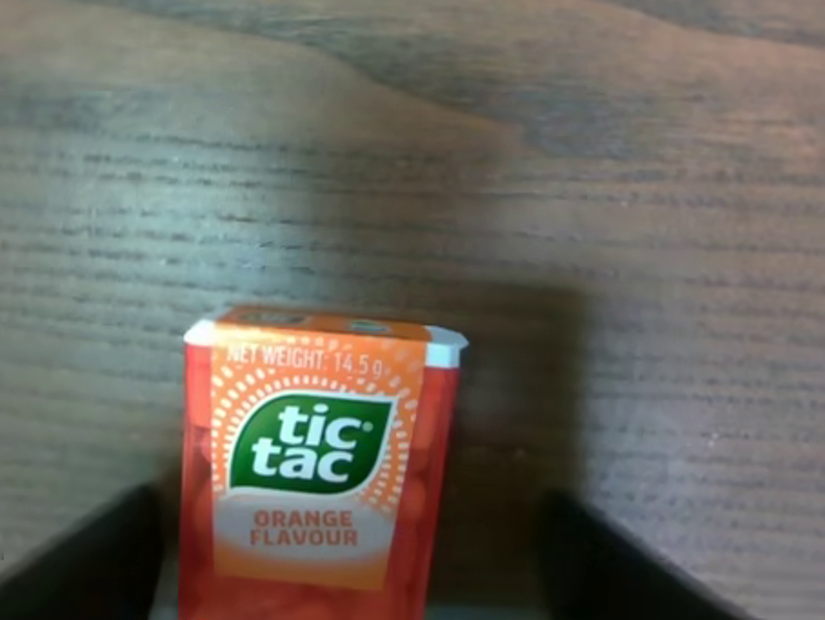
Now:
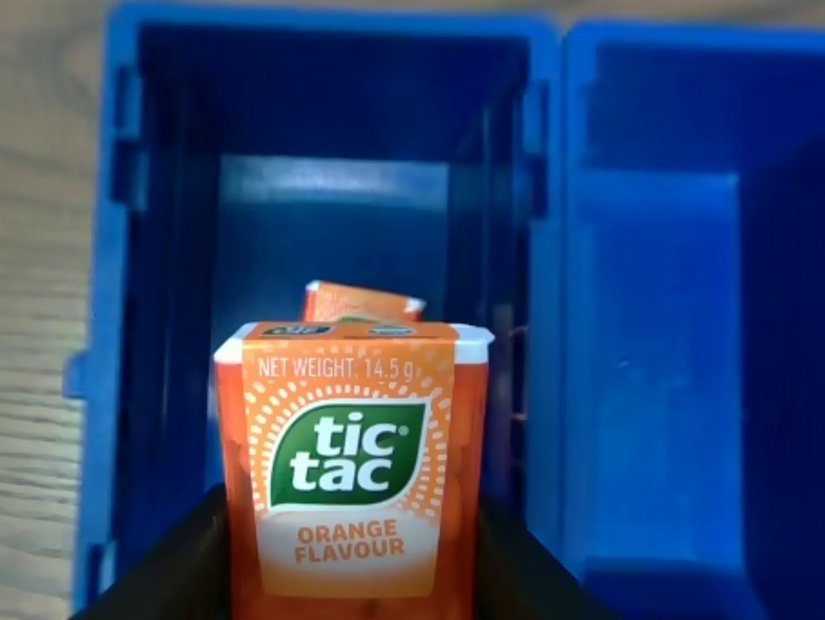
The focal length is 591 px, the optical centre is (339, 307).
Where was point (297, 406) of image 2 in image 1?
moved
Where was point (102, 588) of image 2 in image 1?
on the gripper
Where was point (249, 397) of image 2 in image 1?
moved
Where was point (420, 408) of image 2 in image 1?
moved
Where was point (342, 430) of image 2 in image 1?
moved
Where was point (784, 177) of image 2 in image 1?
out of view
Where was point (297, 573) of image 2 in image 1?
moved
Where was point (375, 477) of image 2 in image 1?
moved
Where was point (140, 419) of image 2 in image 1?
out of view
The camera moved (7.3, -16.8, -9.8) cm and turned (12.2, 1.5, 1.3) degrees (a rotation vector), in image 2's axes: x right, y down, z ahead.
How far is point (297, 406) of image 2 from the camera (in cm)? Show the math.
Same point in image 1: it moved, so can't triangulate
Depth by eye ≈ 7.5 cm
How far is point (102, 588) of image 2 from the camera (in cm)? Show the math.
Same point in image 1: it moves with the camera, so can't triangulate
Depth by eye ≈ 12.2 cm
